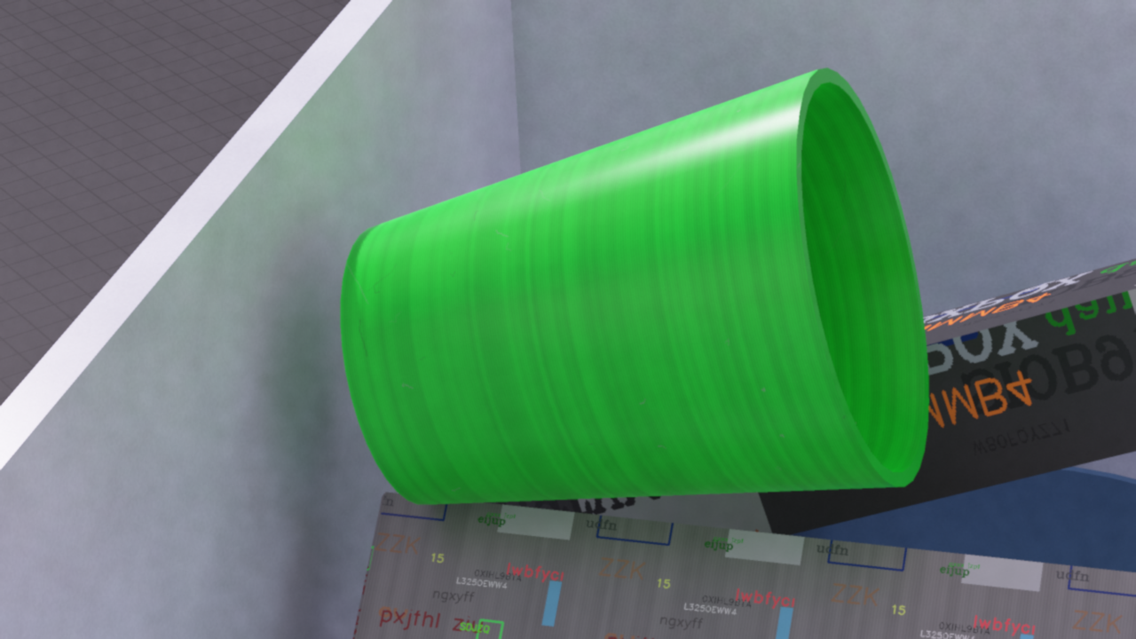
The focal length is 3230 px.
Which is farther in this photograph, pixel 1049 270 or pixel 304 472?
pixel 1049 270

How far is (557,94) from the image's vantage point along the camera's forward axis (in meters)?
0.84

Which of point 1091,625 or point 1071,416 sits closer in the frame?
point 1091,625

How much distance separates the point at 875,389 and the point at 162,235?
6.28 inches

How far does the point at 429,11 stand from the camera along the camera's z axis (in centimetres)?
76.9

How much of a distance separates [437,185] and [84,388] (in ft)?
0.69

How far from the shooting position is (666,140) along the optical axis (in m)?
0.65

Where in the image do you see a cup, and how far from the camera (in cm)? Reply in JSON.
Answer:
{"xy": [651, 317], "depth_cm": 63.6}

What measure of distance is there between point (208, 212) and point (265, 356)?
0.05 metres

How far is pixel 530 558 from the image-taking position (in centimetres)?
68.9

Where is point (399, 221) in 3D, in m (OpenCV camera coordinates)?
(-0.036, -0.021, 0.684)

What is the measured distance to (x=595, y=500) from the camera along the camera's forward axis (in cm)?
77.5

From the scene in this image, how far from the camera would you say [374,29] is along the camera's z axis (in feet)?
2.40

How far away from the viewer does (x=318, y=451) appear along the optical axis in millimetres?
720

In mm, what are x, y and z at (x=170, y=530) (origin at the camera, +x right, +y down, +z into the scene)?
(-79, 42, 638)

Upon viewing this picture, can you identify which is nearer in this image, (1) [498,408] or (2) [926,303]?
(1) [498,408]

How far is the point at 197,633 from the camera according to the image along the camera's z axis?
65.8 centimetres

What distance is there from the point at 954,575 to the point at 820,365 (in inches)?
2.76
